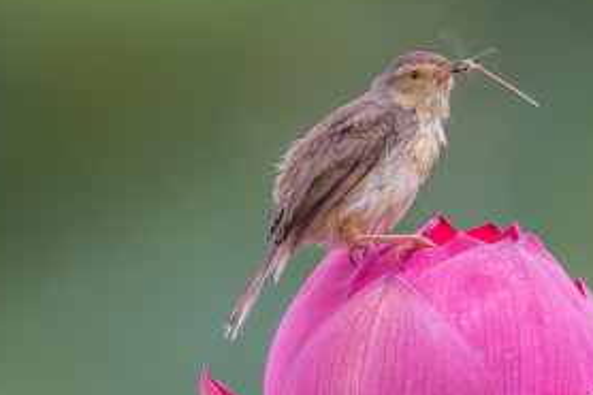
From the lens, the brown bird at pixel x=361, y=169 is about 94 centimeters away.
